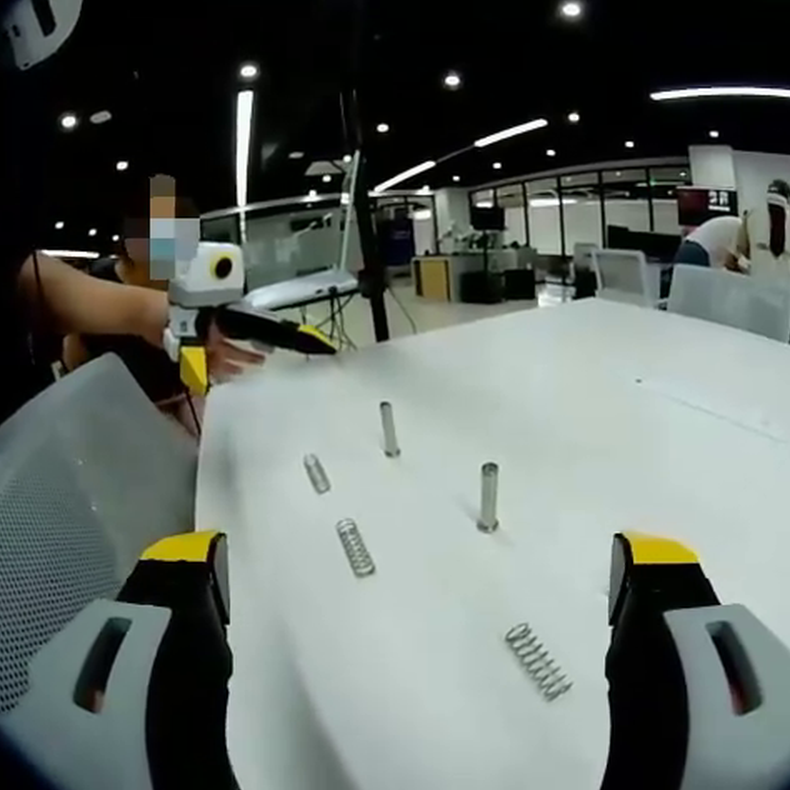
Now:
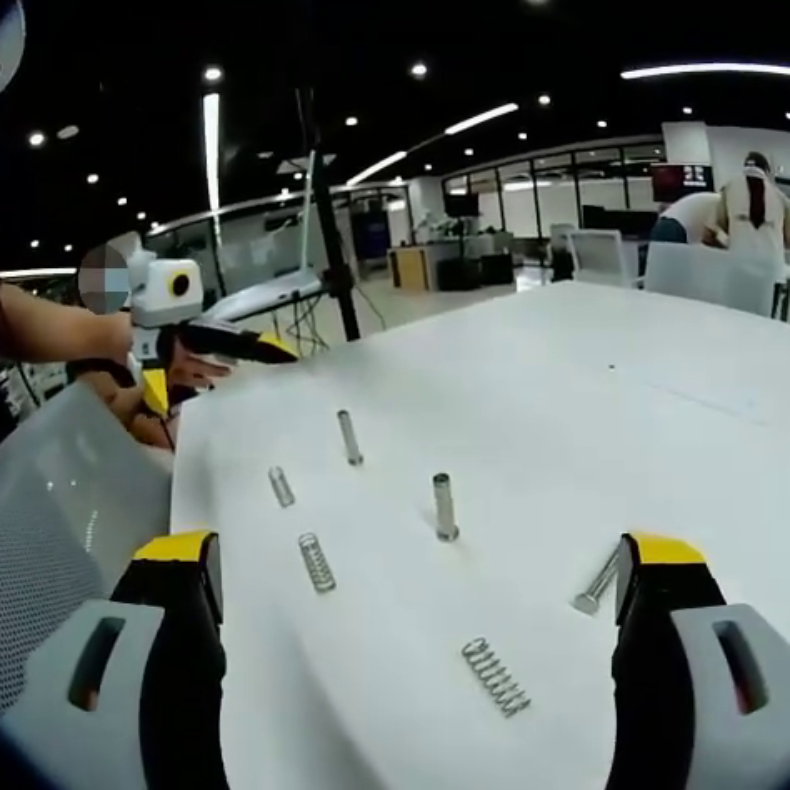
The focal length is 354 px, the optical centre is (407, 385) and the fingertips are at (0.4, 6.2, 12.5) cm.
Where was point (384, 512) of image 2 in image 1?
[423, 502]
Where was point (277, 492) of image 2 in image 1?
[312, 479]
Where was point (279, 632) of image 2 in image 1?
[312, 617]
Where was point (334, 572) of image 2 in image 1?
[373, 557]
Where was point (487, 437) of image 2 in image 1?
[523, 437]
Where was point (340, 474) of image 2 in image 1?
[377, 465]
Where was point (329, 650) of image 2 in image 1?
[366, 636]
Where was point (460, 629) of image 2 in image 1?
[501, 616]
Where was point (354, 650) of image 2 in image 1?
[392, 636]
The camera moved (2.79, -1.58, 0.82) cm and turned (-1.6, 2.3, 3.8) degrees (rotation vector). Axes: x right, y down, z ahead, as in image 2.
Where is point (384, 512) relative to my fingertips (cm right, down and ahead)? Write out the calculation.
Match in image 1: (423, 502)
Lens distortion: too large to triangulate
Depth by eye ≈ 28.8 cm
Right of the camera ≈ -2.0 cm
Down from the camera ≈ 10.9 cm
Offset = (right, down, depth) - fingertips = (-2.0, 10.9, 28.8) - (0.4, 6.2, 12.5) = (-2.4, 4.7, 16.3) cm
Between the fingers? no
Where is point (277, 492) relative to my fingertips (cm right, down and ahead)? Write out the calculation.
Match in image 1: (312, 479)
Lens distortion: too large to triangulate
Depth by eye ≈ 32.3 cm
Right of the camera ≈ -12.9 cm
Down from the camera ≈ 10.7 cm
Offset = (right, down, depth) - fingertips = (-12.9, 10.7, 32.3) - (0.4, 6.2, 12.5) = (-13.3, 4.5, 19.8) cm
Between the fingers? no
